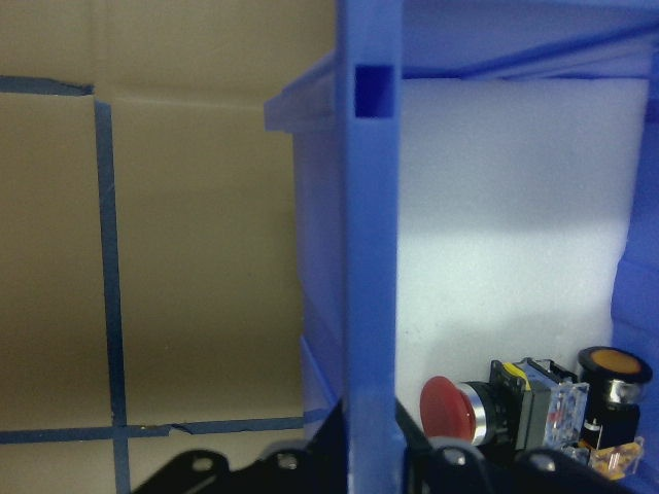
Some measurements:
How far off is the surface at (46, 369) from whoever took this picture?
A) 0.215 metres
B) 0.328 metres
B
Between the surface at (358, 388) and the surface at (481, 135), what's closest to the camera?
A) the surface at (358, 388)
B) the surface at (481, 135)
A
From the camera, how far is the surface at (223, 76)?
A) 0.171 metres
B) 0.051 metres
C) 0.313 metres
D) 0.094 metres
C
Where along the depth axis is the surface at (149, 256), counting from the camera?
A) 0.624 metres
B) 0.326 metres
B
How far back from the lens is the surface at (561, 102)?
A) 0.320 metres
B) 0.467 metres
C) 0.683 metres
A
